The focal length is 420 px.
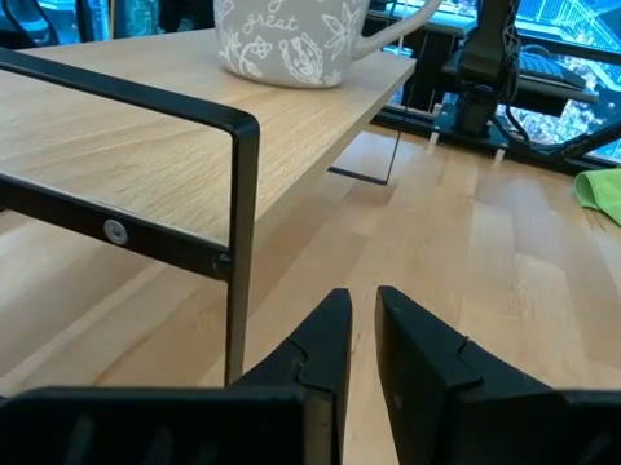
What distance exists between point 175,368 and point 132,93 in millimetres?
203

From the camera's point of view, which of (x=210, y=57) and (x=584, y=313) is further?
(x=584, y=313)

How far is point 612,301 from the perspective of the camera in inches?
15.10

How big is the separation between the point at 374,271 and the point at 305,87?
181mm

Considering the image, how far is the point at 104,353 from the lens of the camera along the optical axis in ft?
0.86

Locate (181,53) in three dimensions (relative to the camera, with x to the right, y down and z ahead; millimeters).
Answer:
(-92, -128, 302)

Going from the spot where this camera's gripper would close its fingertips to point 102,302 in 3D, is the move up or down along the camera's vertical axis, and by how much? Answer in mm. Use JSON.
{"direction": "down", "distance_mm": 30}

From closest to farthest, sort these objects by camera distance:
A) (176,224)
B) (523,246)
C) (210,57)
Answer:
(176,224), (210,57), (523,246)

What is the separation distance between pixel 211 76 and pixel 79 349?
0.621ft

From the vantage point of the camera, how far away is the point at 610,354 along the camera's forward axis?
0.32 metres

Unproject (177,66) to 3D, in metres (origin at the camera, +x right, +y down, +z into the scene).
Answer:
(-0.085, -0.107, 0.272)

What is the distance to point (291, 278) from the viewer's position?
1.167ft

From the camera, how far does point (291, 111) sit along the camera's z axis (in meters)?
0.23

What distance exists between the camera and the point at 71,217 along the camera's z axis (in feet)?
0.41

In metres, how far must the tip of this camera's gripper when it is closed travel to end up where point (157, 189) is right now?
0.08

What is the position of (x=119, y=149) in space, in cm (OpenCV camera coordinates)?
(-7.0, -3.1, 15.6)

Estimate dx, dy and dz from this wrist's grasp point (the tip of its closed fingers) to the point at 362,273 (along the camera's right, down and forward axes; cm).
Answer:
(3.3, 1.6, 26.5)

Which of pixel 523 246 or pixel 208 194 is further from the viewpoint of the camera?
pixel 523 246

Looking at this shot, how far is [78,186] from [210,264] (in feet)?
0.17

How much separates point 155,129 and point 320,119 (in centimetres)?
8.7

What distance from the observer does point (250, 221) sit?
11.3 cm

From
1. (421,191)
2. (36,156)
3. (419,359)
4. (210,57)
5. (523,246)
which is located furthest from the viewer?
(421,191)

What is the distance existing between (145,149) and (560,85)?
3.587 ft

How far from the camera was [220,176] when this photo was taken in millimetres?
147

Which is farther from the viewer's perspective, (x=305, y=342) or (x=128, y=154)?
(x=128, y=154)

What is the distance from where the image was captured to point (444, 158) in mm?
659

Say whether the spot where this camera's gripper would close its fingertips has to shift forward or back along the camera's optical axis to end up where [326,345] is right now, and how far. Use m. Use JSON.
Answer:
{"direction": "back", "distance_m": 0.038}
